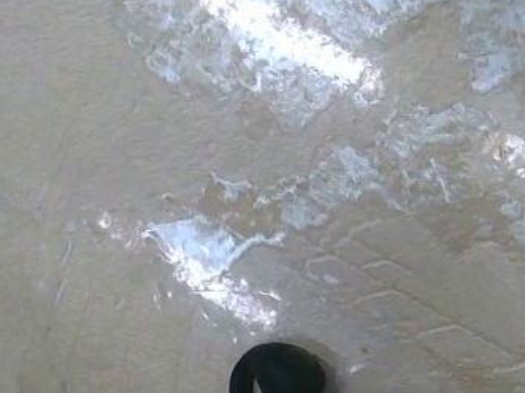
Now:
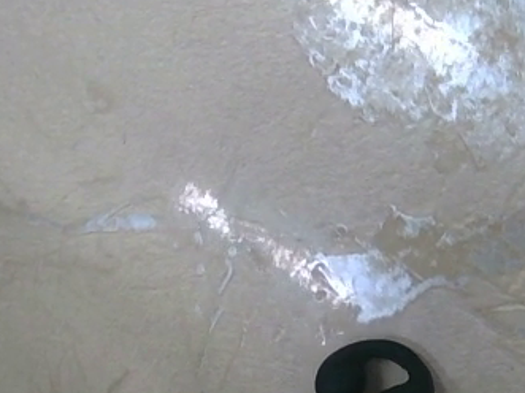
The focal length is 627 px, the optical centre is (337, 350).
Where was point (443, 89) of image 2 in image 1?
[247, 63]
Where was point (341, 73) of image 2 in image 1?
[157, 53]
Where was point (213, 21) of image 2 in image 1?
[37, 8]
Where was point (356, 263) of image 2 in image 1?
[184, 229]
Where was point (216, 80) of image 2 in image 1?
[44, 64]
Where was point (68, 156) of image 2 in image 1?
out of view
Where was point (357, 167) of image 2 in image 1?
[178, 139]
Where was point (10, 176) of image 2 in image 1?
out of view
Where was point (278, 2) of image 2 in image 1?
out of view
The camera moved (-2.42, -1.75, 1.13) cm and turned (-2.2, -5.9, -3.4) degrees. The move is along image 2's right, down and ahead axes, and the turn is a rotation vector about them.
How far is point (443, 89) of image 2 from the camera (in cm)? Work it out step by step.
Match in image 1: (247, 63)
Lens distortion: small
Corrected for the turn = (247, 63) rotated by (2.2, 5.9, 3.4) degrees = (329, 33)
Shift in x = 329 − 443 = -114 px
Pixels from centre = 329 − 337 = -8 px
Depth = (focal length × move right − pixels from centre × move ahead) ÷ shift = (627 × (-2.42) − (-8) × 1.13) ÷ (-114) = (-1517.34 − (-9.04)) ÷ (-114) = -1508.3 ÷ (-114) = 13.2 cm
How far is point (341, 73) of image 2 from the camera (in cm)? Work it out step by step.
Match in image 1: (157, 53)
Lens distortion: small
Corrected for the turn = (157, 53) rotated by (2.2, 5.9, 3.4) degrees = (241, 22)
Shift in x = 241 − 341 = -100 px
Pixels from centre = 241 − 337 = -96 px
Depth = (focal length × move right − pixels from centre × move ahead) ÷ shift = (627 × (-2.42) − (-96) × 1.13) ÷ (-100) = (-1517.34 − (-108.48)) ÷ (-100) = -1408.86 ÷ (-100) = 14.1 cm
